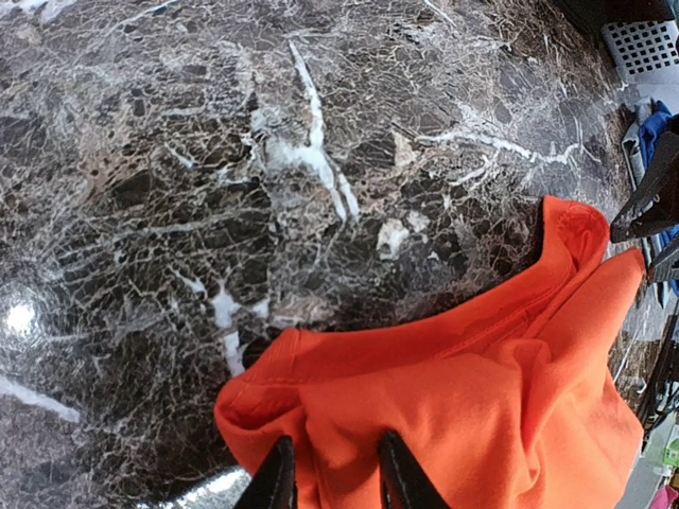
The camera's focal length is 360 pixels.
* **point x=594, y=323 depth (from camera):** 5 inches
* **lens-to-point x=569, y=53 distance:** 10 inches
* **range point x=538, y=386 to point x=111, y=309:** 5 inches
